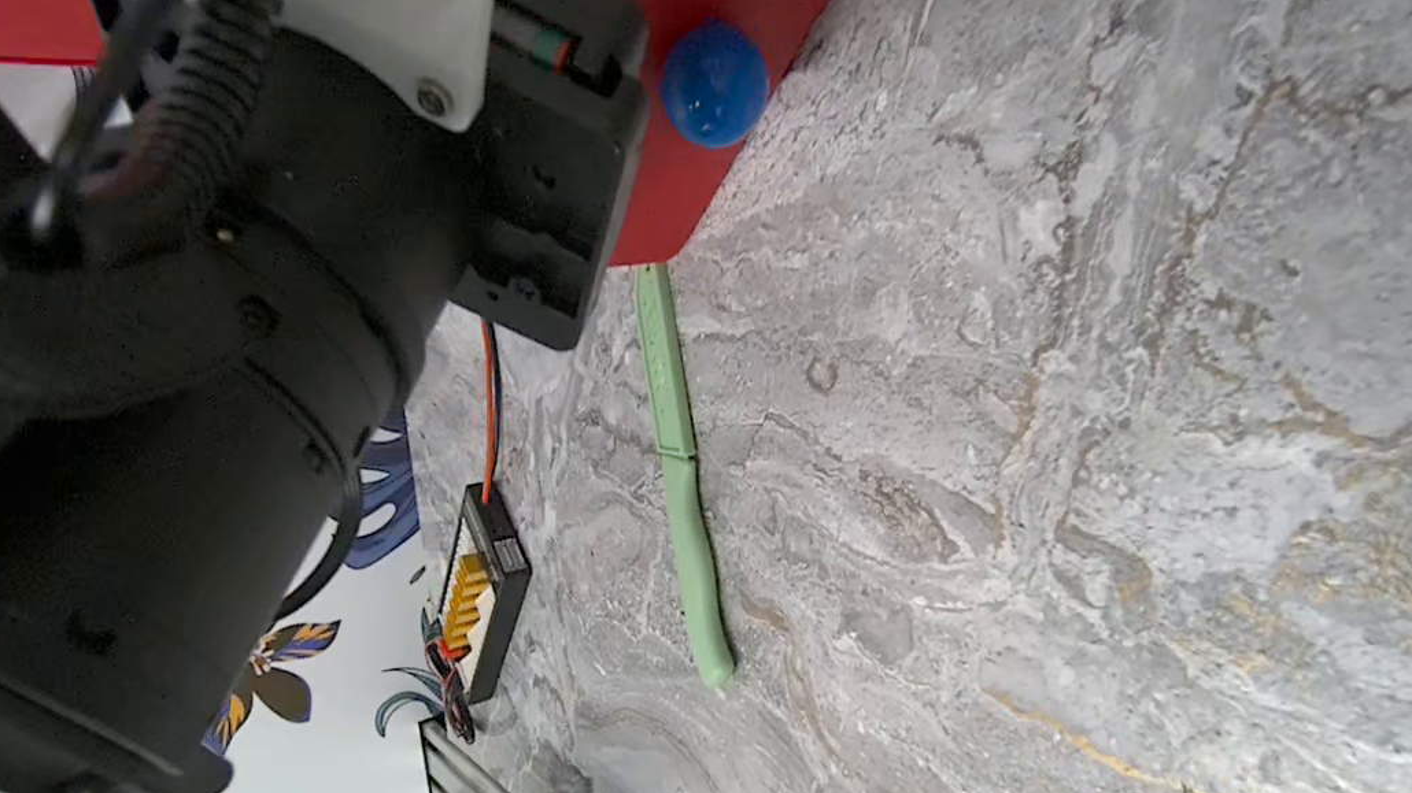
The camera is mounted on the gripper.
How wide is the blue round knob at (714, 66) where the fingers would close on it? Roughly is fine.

~0.03 m

